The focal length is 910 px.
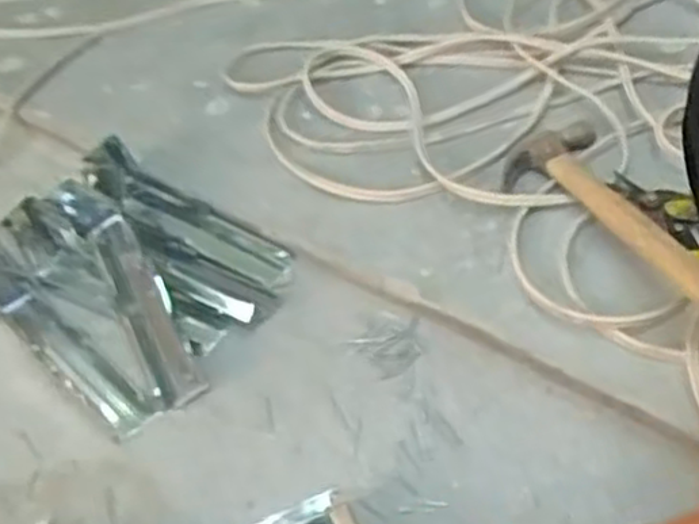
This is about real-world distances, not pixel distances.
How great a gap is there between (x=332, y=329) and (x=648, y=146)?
1.295 feet

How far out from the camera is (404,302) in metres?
0.902

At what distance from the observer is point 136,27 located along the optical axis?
119.7 cm

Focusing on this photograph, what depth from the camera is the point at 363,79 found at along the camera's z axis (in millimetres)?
1100

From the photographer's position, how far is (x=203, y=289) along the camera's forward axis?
0.932 meters

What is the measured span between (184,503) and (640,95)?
0.668m

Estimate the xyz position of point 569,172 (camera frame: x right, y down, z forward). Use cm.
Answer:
(23.2, -9.5, 94.8)

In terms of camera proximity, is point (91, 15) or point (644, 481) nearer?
point (644, 481)

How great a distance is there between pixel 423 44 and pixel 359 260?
338mm

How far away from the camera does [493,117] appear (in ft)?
3.447

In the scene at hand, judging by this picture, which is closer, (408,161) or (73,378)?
(73,378)

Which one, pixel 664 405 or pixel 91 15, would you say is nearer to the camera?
pixel 664 405

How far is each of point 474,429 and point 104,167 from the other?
497 millimetres

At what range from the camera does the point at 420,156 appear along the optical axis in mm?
994

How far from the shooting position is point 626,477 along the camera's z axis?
2.514 ft

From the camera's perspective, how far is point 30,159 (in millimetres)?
1098

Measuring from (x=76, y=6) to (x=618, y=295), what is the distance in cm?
78.3

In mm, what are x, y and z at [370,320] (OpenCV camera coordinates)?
(22, 57, 901)

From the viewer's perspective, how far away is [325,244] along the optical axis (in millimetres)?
946

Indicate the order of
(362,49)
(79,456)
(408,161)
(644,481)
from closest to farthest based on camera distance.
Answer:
(644,481), (79,456), (408,161), (362,49)

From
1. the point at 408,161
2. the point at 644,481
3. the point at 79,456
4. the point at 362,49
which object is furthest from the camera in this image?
the point at 362,49

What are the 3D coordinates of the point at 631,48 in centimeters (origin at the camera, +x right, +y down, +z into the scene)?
(34.4, -26.2, 109.0)

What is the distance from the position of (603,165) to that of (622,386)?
0.855 feet
